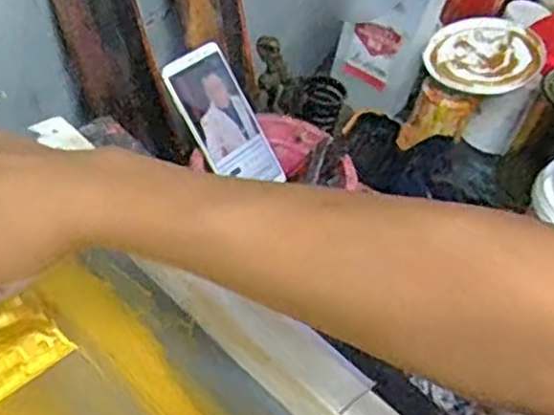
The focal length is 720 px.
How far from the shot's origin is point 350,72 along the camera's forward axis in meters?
0.91

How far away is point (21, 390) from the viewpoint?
0.44 meters

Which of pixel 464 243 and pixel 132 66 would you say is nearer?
pixel 464 243

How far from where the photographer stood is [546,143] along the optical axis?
2.923 feet

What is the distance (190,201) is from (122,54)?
400 mm

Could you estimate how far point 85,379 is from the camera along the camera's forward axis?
45.8 centimetres

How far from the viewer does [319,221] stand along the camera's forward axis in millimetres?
306

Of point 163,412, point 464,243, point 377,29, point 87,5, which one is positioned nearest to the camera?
point 464,243

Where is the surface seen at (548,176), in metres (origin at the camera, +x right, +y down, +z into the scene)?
(0.264, -0.031, 0.733)

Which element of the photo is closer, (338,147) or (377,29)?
(338,147)

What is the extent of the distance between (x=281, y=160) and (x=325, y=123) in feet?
0.50

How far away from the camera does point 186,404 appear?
1.504 ft

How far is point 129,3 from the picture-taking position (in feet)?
2.26

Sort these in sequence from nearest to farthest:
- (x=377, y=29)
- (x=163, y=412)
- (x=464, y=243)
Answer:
(x=464, y=243) < (x=163, y=412) < (x=377, y=29)

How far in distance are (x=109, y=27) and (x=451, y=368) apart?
48.9cm

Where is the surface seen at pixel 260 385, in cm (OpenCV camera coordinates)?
(-1.1, 11.9, 48.1)

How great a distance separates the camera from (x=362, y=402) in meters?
0.44

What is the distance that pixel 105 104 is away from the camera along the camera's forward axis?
26.76 inches

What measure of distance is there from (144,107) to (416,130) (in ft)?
1.16

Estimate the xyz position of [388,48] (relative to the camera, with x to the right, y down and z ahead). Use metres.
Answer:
(0.133, -0.191, 0.874)

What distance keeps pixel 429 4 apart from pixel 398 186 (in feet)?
0.71

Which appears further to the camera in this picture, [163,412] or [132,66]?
[132,66]
